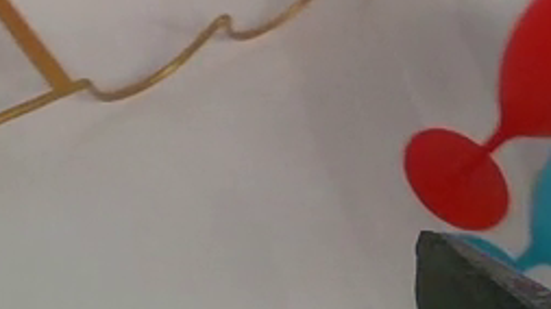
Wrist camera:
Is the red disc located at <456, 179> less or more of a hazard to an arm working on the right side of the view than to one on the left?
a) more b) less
a
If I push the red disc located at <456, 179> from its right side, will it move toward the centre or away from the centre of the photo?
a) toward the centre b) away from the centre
a
